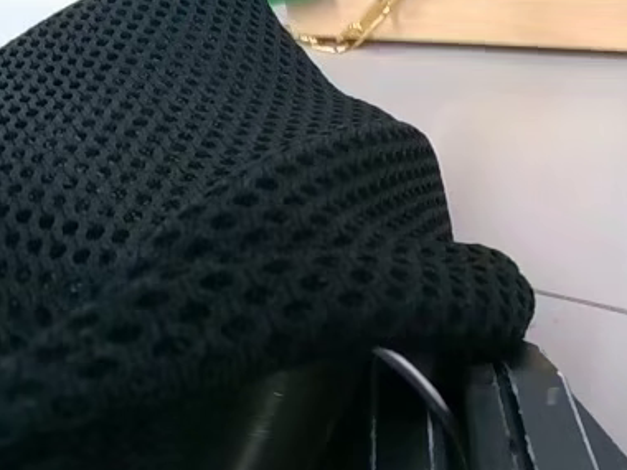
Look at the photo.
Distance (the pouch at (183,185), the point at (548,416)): 0.056 metres
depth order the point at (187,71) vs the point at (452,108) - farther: The point at (452,108)
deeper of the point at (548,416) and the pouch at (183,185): The pouch at (183,185)
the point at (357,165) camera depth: 0.088 metres
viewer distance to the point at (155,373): 0.063 metres
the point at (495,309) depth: 0.073 metres
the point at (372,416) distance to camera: 0.067 metres
